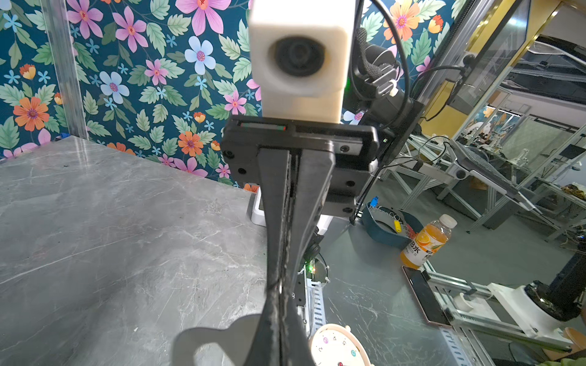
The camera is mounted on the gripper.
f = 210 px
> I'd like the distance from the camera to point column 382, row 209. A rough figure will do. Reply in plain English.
The camera is separated from point column 382, row 209 by 0.82 metres.
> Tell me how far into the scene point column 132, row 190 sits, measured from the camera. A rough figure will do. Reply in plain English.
Along the camera's viewing axis, point column 132, row 190 is 0.57 metres out.
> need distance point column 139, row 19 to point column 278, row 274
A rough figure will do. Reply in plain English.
Point column 139, row 19 and point column 278, row 274 sit about 0.74 metres from each other.
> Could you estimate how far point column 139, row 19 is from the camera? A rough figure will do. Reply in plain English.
The distance from the camera to point column 139, row 19 is 0.55 metres.
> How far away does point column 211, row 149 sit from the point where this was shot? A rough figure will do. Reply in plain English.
The range from the camera to point column 211, row 149 is 0.74 metres.
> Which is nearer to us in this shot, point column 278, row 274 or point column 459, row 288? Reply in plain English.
Depth-wise, of point column 278, row 274 and point column 459, row 288, the nearer is point column 278, row 274.
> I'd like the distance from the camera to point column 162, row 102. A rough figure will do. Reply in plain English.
Point column 162, row 102 is at a depth of 0.66 metres.
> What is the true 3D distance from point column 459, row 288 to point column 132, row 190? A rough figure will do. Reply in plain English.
A straight line from point column 459, row 288 to point column 132, row 190 would be 1.07 metres long.
